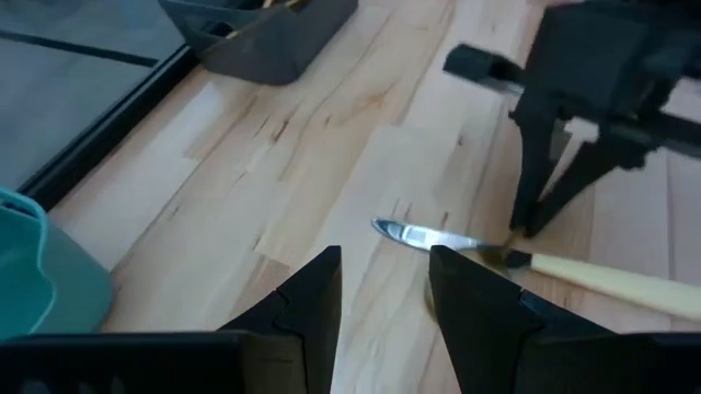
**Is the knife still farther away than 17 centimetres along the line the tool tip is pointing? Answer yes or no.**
no

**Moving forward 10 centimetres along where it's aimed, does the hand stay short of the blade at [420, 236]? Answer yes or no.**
yes

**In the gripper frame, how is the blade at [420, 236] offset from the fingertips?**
You'd move 3.5 centimetres right, 5.2 centimetres down and 12.6 centimetres forward.

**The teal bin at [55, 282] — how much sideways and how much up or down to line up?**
Just 17.2 centimetres left and 5.1 centimetres down.

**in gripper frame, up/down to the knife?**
Roughly 6.8 centimetres down.

